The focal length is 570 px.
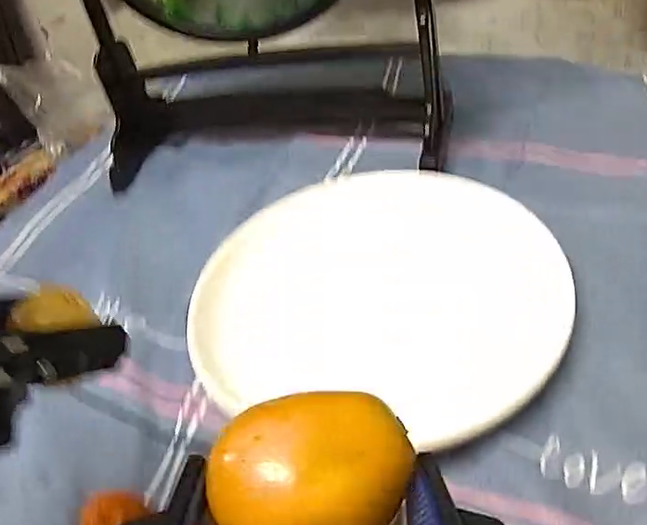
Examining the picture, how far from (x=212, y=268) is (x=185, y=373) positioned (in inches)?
3.16

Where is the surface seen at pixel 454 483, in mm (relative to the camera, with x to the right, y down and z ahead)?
(72, 119, 289)

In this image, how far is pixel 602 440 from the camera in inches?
11.24

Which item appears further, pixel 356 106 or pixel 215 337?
pixel 356 106

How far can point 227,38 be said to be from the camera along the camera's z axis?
1.738 ft

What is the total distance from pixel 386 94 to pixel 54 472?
43.2 cm

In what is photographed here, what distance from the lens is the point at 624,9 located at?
90.8 centimetres

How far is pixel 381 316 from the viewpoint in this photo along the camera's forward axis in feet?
1.268

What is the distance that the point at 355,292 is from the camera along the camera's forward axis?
40.8cm

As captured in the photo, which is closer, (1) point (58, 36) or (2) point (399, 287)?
(2) point (399, 287)

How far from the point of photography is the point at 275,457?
10.0cm

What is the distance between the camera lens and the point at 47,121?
46.66 inches

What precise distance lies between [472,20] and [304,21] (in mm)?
713

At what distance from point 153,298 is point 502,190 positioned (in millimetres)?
302

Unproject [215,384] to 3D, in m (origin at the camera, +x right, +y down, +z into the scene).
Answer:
(-0.064, 0.072, 0.331)

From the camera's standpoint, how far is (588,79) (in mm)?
565

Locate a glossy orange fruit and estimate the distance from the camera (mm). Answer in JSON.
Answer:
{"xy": [309, 480], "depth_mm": 97}

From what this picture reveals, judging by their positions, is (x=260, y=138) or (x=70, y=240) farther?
(x=260, y=138)
